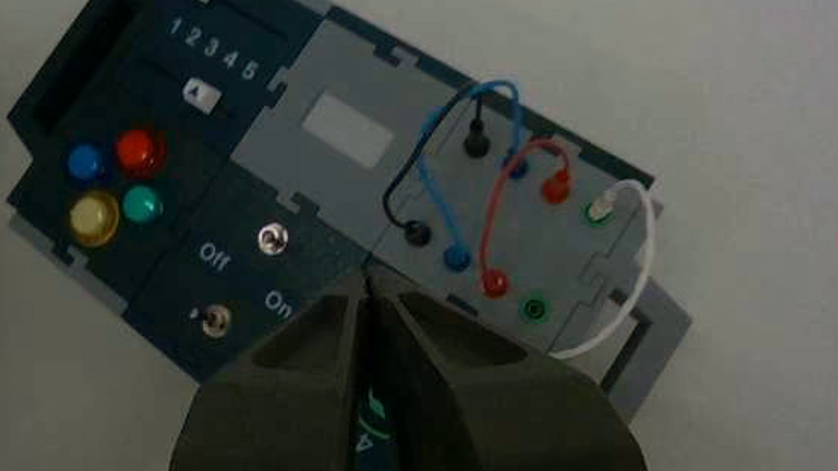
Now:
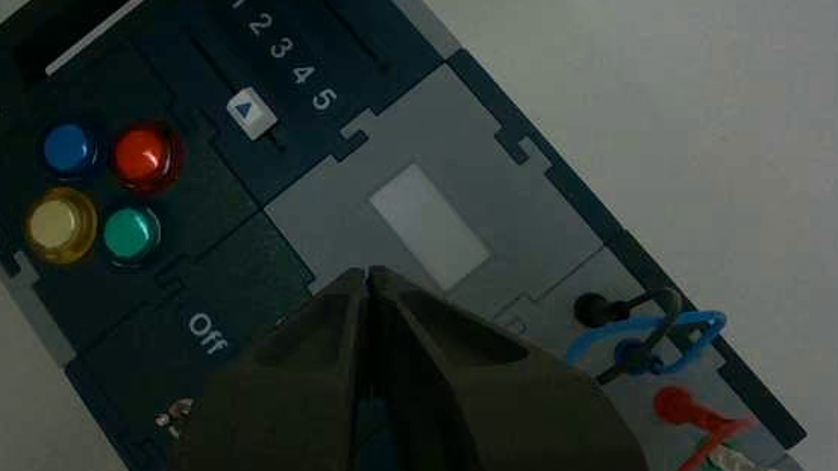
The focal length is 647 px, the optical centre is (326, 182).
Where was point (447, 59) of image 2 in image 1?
[326, 15]
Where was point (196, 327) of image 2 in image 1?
[205, 254]
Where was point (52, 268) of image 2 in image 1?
[95, 249]
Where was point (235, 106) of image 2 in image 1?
[188, 92]
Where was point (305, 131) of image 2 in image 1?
[243, 96]
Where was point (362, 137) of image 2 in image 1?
[283, 85]
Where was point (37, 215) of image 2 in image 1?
[75, 215]
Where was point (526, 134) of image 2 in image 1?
[394, 44]
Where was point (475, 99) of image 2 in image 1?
[352, 34]
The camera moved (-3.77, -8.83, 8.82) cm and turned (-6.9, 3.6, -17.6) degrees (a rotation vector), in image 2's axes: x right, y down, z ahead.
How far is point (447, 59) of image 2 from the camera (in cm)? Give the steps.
In image 1: (326, 15)
Lens distortion: small
With the camera's turn undone = (326, 15) rotated by (6.9, -3.6, 17.6) degrees = (350, -68)
Parallax in y = -68 - 59 = -127 px
Pixels from centre = -68 - 182 = -250 px
Depth = (focal length * move down - pixels from centre * move ahead) / parallax = (647 * (-8.83) - (-250) * 8.82) / (-127) = (-5713.01 - (-2205)) / (-127) = -3508.01 / (-127) = 27.6 cm
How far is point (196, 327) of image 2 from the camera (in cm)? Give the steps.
In image 1: (205, 254)
Lens distortion: small
With the camera's turn undone = (205, 254) rotated by (6.9, -3.6, 17.6) degrees = (159, 131)
Parallax in y = 131 - 327 = -196 px
Pixels from centre = 131 - 182 = -51 px
Depth = (focal length * move down - pixels from centre * move ahead) / parallax = (647 * (-8.83) - (-51) * 8.82) / (-196) = (-5713.01 - (-449.82)) / (-196) = -5263.19 / (-196) = 26.9 cm
